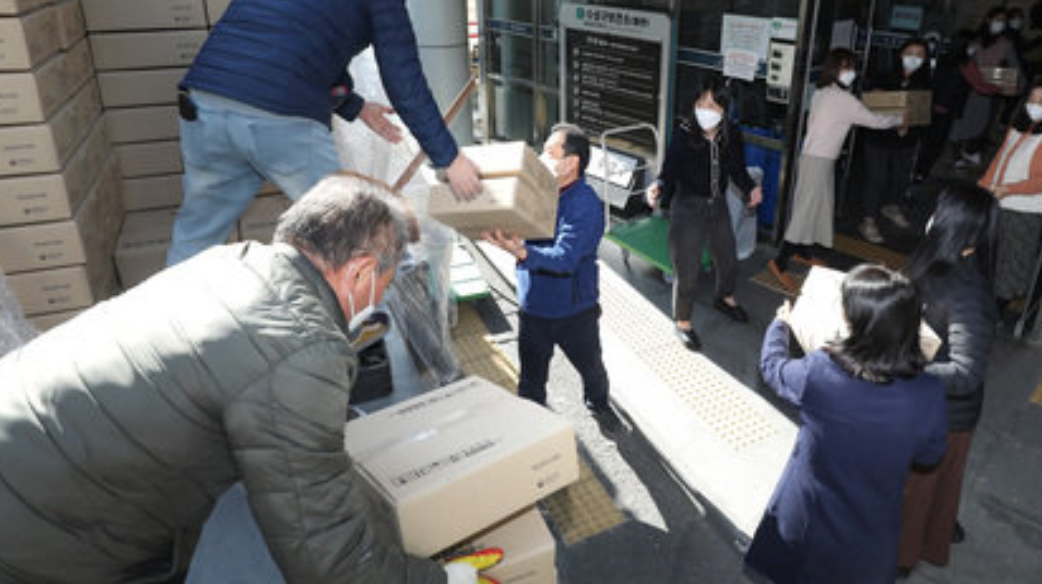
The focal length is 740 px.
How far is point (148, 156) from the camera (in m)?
4.270
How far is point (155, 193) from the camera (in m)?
4.363
